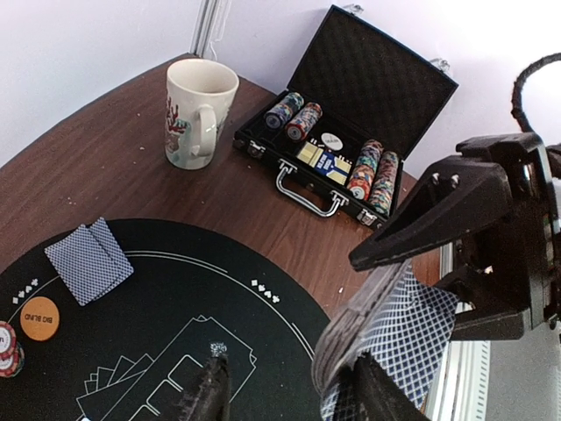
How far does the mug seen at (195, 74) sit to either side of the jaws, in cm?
13.2 centimetres to the left
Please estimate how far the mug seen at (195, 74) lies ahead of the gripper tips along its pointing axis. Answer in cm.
Approx. 33.9 centimetres
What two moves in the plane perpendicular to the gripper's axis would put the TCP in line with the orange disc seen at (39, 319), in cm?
26.2 centimetres to the left; 10.1 centimetres down
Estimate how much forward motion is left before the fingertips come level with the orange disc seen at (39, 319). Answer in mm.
Approx. 89 millimetres
